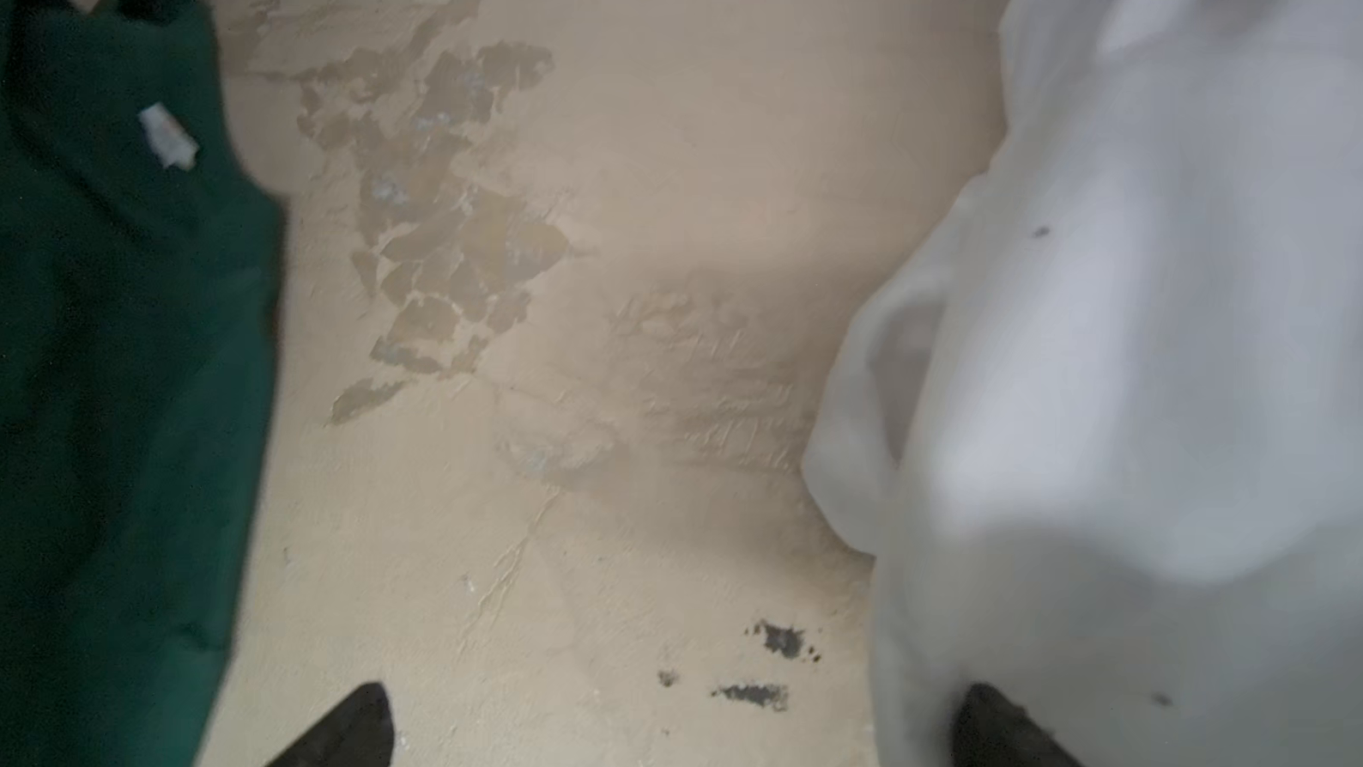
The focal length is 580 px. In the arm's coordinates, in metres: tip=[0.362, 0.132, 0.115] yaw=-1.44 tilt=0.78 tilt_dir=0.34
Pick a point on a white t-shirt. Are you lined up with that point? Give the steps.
White t-shirt: at (1197, 296)
Where the gripper would land if lowered straight down: (731, 662)
Gap right in the image ≈ 0.089 m
Gap up in the image ≈ 0.065 m
Image right, in the arm's axes = (cos(yaw), sin(yaw)) = (cos(-1.44), sin(-1.44)) = (0.130, -0.991)
Image up, in the arm's axes = (-sin(yaw), cos(yaw)) = (0.991, 0.130)
Move = gap right × image right + gap up × image up = 0.089 × (0.130, -0.991) + 0.065 × (0.991, 0.130) = (0.076, -0.080) m
Goal = tip + move = (0.362, 0.132) + (0.076, -0.080) = (0.438, 0.052) m
Length of the move = √(0.076² + (-0.080)²) = 0.110 m
Lined up (within 0.02 m)? 0.110 ≥ 0.02, so no
